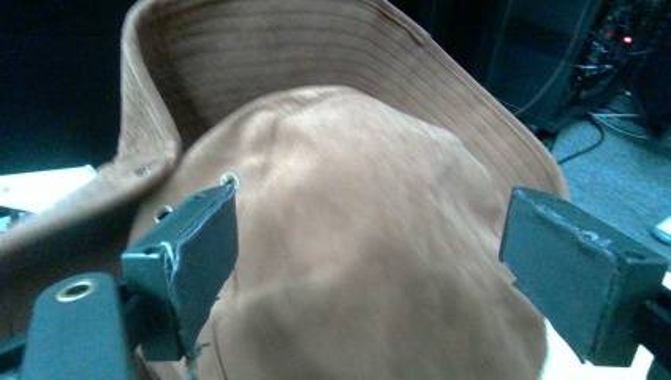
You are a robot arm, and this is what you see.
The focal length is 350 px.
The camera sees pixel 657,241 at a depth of 111.2 centimeters.
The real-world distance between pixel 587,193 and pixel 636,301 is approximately 151.4 centimeters.
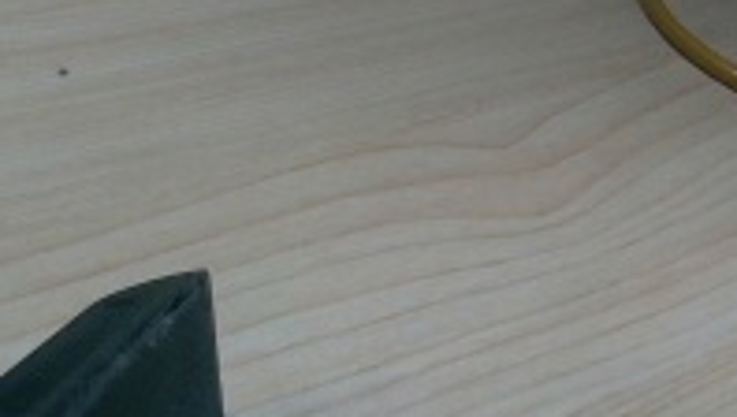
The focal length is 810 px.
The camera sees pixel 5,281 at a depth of 17.9 centimeters.
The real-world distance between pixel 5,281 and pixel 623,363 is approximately 12.8 centimeters.
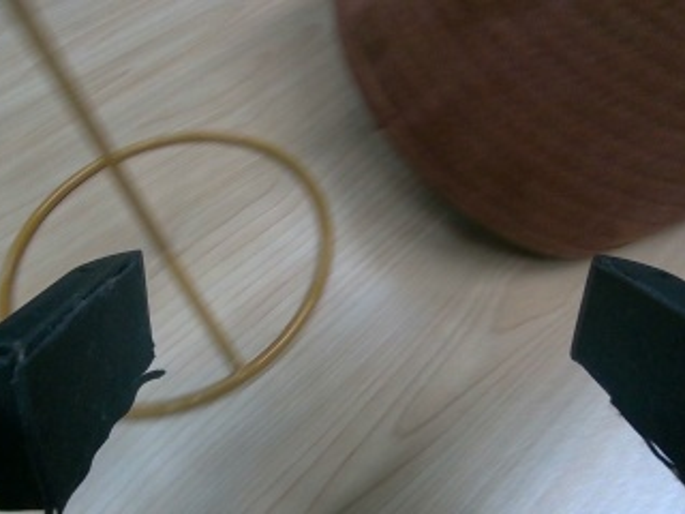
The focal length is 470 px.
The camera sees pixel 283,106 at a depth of 28.2 centimeters.
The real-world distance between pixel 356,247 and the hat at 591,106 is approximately 11.1 centimeters.
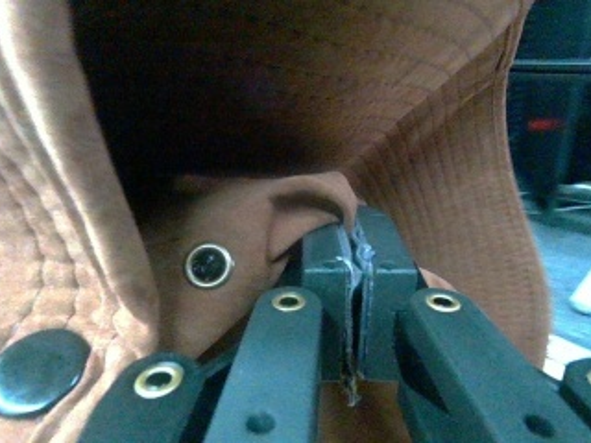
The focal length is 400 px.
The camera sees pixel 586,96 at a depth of 156.1 centimeters.
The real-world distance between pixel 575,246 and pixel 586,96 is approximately 59.7 centimeters.
